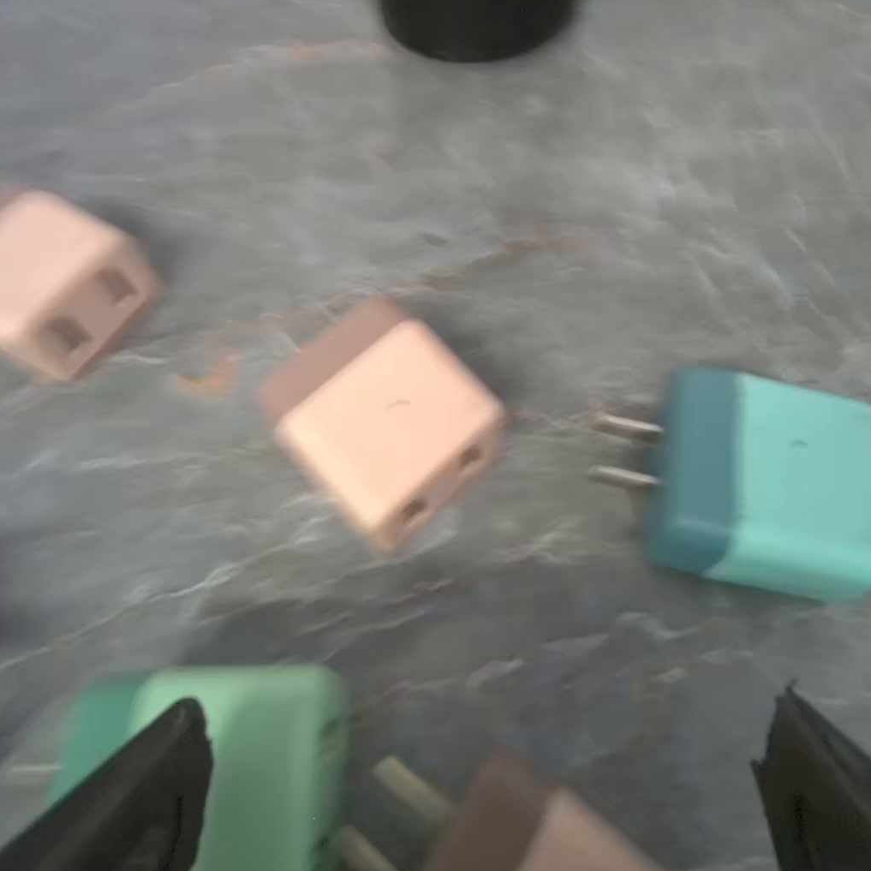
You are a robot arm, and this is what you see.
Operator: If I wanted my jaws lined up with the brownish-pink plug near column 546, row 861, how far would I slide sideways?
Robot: 1.1 centimetres right, roughly.
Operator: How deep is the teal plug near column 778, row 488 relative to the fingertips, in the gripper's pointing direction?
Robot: Something like 4.4 centimetres.
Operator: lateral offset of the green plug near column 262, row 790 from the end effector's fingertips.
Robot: Best guess: 4.0 centimetres left.
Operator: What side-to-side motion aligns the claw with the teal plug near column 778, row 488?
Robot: 6.5 centimetres right, approximately.
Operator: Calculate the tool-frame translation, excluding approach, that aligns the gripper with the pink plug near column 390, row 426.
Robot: The gripper should go 2.1 centimetres left and 2.5 centimetres up.
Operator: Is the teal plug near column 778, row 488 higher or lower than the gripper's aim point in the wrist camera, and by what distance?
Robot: I'd say 1.8 centimetres up.
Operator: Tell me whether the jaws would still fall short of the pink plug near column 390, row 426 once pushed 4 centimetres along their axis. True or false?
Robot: True.
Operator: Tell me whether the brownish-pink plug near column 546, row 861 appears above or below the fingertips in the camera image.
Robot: In the camera image, the brownish-pink plug near column 546, row 861 is below the fingertips.
